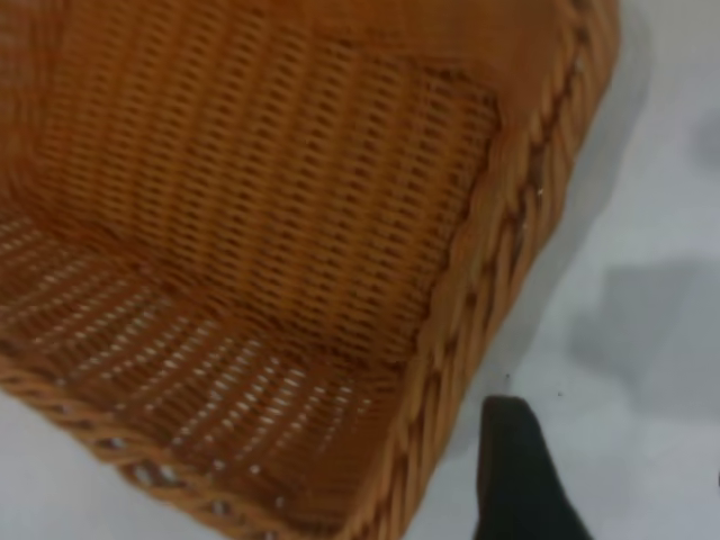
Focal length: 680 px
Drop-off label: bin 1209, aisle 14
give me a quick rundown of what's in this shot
An empty brown woven basket sits on a pale surface, with a dark gripper finger poking in at the bottom edge.

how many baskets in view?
One.

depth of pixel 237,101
0.295 m.

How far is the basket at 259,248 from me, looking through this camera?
0.298 m.

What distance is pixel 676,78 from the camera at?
0.234 m.

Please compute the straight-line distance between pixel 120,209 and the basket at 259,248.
0.077 m.

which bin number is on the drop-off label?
The label says bin 1209.

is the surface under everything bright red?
No, it's whitish grey.

